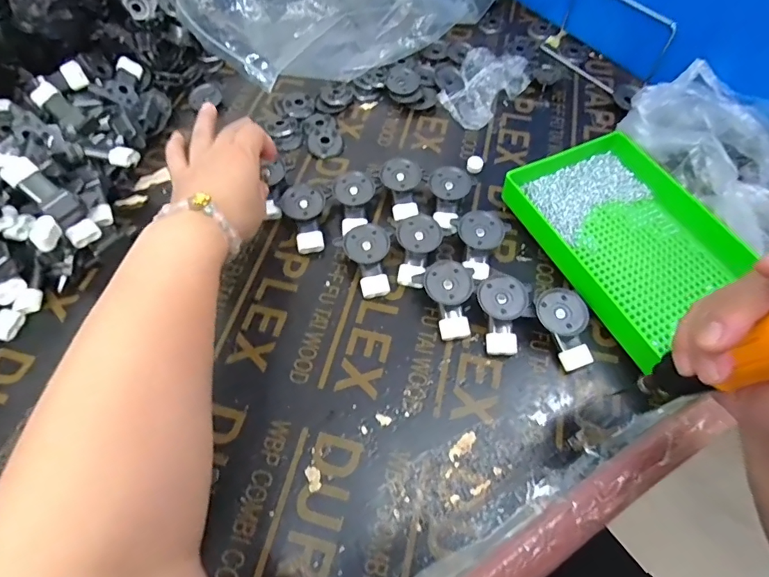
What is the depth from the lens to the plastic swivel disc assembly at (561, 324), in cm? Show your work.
Edges: (550, 288), (588, 364)
True size across the line of sight ≈ 7.4 cm
Apparent size = √((588 - 550)² + (364 - 288)²) = 85 px
Focal length ≈ 440 px
Distance from the camera = focal length · true size / apparent size = 440 · 7.4 / 85 = 38.3 cm
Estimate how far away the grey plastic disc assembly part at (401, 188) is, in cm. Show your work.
Edges: (397, 157), (397, 221)
True size across the line of sight ≈ 6.7 cm
Apparent size = 221 - 157 = 64 px
Distance from the camera = focal length · true size / apparent size = 440 · 6.7 / 64 = 46.1 cm
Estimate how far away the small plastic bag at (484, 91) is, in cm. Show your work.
Edges: (454, 120), (524, 57)
True size across the line of sight ≈ 11.7 cm
Apparent size = √((524 - 454)² + (120 - 57)²) = 94 px
Distance from the camera = focal length · true size / apparent size = 440 · 11.7 / 94 = 54.8 cm
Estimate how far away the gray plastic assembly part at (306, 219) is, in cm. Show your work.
Edges: (302, 183), (302, 254)
True size across the line of sight ≈ 7.2 cm
Apparent size = 254 - 183 = 71 px
Distance from the camera = focal length · true size / apparent size = 440 · 7.2 / 71 = 44.6 cm
